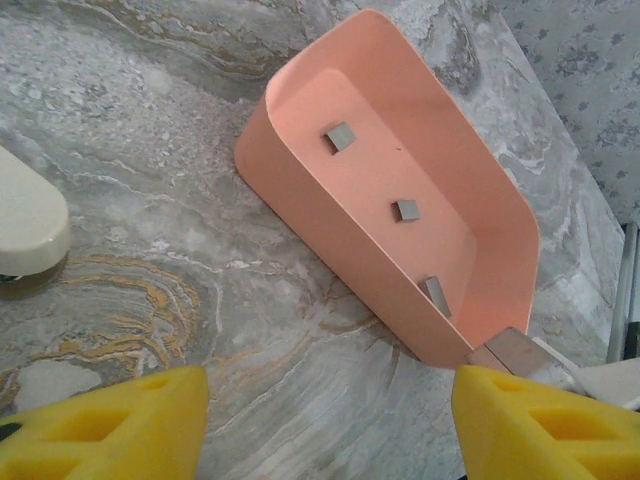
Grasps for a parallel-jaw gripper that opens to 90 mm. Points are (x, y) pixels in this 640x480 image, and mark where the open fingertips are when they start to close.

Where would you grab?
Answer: [[317, 115], [353, 165]]

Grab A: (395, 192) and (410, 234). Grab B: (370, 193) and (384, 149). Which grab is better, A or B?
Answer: A

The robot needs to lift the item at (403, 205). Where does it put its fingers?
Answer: [[394, 187], [410, 240]]

